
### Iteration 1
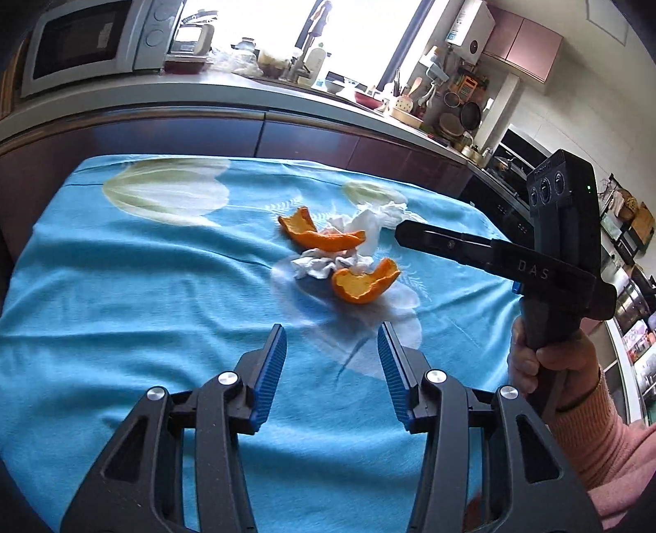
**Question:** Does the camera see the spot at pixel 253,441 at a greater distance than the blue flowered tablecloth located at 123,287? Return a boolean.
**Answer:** False

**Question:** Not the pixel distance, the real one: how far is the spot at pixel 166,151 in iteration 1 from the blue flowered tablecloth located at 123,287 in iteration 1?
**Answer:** 428mm.

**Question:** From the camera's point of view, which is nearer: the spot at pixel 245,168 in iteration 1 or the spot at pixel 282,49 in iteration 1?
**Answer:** The spot at pixel 245,168 in iteration 1.


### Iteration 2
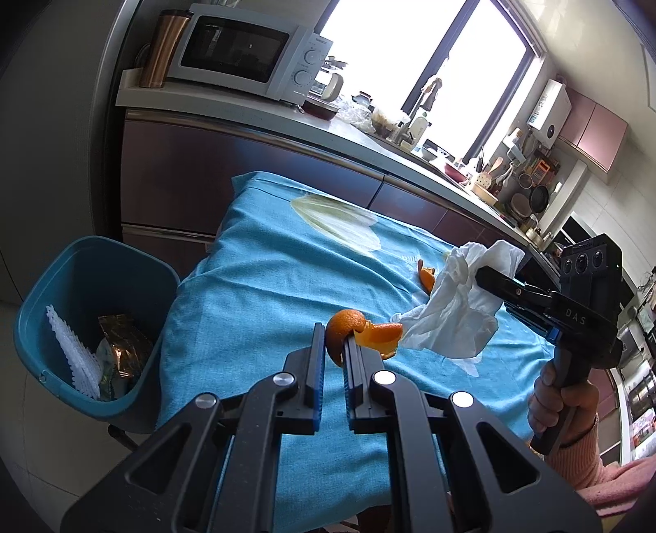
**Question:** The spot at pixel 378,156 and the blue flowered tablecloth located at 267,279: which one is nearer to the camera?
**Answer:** The blue flowered tablecloth located at 267,279.

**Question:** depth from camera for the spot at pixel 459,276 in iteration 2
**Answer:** 188mm.

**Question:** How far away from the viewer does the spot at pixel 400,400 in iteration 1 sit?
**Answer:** 78mm.

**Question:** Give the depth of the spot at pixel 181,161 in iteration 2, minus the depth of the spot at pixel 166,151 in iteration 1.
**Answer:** 78mm.

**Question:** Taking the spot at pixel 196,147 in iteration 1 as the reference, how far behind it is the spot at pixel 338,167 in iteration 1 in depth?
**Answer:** 322mm.

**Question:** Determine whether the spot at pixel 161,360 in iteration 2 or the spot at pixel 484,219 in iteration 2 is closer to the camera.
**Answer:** The spot at pixel 161,360 in iteration 2.

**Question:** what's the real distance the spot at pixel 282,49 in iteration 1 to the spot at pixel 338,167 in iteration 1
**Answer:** 607mm.

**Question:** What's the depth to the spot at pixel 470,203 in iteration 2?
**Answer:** 904mm.

